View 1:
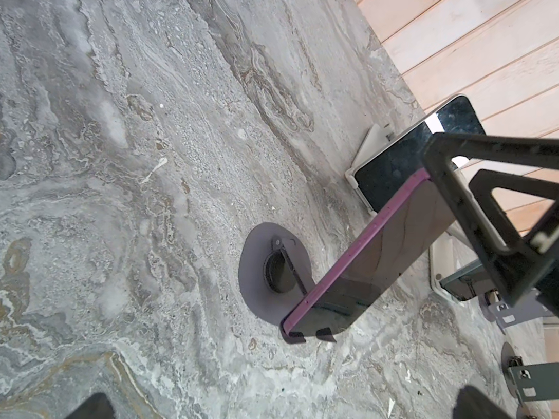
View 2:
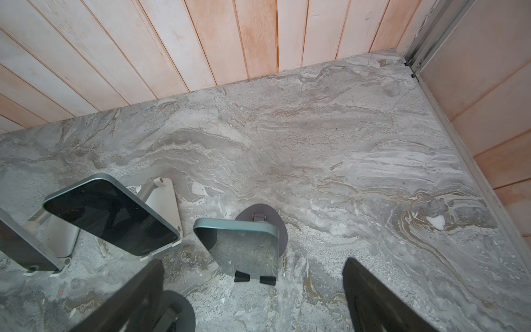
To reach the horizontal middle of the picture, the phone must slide right.
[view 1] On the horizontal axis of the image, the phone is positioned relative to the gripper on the right.
